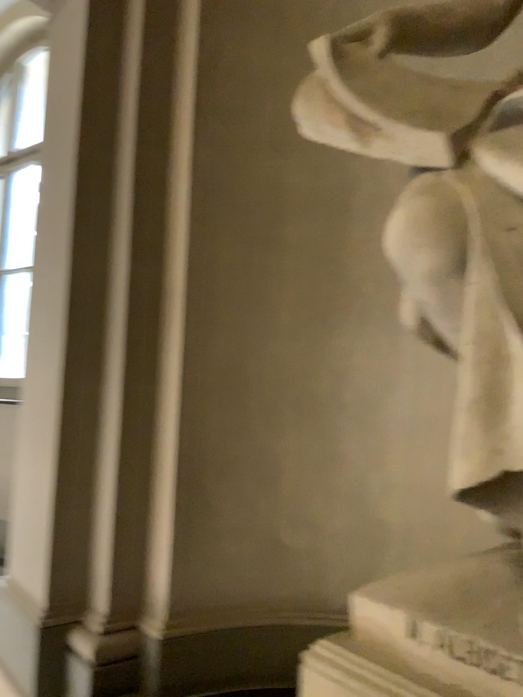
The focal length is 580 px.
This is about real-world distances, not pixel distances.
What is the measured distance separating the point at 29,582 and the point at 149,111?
2061 mm

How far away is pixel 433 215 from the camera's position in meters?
1.24

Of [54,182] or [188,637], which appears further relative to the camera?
[54,182]

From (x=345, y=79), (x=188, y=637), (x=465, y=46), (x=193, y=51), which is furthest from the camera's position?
(x=193, y=51)

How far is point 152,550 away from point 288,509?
0.59 metres

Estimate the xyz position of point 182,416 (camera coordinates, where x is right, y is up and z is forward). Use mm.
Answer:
(-326, -285, 2367)

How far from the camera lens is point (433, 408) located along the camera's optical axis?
240cm

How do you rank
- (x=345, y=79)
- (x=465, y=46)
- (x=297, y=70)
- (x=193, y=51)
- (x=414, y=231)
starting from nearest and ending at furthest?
(x=414, y=231), (x=345, y=79), (x=465, y=46), (x=193, y=51), (x=297, y=70)

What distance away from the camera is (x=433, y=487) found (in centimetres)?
238

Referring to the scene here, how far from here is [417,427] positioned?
7.93 feet

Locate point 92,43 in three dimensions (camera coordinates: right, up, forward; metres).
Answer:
(-0.75, 1.34, 2.58)

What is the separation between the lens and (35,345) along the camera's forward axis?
251cm

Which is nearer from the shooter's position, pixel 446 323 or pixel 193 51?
pixel 446 323

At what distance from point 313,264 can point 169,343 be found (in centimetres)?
72

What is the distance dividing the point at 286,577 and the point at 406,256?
5.52 ft

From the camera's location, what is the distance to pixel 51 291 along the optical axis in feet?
8.17

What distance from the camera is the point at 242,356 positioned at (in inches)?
98.6

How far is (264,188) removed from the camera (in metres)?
2.58

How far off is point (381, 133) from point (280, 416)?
4.66 feet

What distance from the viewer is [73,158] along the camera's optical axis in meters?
2.58

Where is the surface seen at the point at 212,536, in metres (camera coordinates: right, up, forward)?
(-0.21, -0.78, 2.40)

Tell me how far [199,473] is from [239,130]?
149 cm
